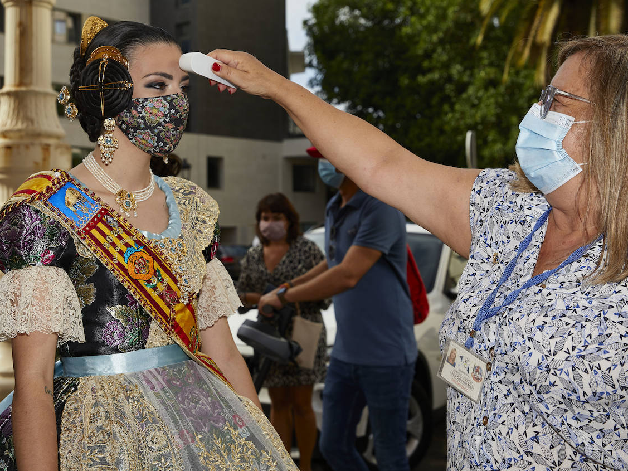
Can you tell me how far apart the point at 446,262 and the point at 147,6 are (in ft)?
95.4

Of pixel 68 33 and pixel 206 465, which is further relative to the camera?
pixel 68 33

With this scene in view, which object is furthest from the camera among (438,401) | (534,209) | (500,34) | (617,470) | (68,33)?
(68,33)

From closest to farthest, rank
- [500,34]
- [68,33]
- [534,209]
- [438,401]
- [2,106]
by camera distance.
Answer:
[534,209] < [2,106] < [438,401] < [500,34] < [68,33]

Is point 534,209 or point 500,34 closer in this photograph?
point 534,209

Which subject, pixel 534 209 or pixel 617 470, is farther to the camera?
pixel 534 209

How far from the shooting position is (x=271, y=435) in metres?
2.27

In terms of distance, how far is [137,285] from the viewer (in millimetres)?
2124

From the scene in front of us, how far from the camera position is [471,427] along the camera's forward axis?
2045mm

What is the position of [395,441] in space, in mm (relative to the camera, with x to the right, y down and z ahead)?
(465, 1178, 4092)

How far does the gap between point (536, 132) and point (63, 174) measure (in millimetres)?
1430

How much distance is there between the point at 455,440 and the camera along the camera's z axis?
2.13 m

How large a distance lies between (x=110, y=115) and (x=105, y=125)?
1.5 inches

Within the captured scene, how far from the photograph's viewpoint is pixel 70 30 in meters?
30.6

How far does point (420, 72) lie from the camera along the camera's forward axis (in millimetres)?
26926

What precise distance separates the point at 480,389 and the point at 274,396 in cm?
347

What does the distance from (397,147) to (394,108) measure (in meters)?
25.0

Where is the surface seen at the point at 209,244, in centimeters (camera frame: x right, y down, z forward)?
(-35, 3, 244)

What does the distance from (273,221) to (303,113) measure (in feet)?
10.9

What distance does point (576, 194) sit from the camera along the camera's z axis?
213 centimetres

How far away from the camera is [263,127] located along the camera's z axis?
35.2 metres

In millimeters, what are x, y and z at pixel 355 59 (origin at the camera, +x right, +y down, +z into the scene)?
(1634, -6944, 28425)

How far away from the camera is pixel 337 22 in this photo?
2923 centimetres
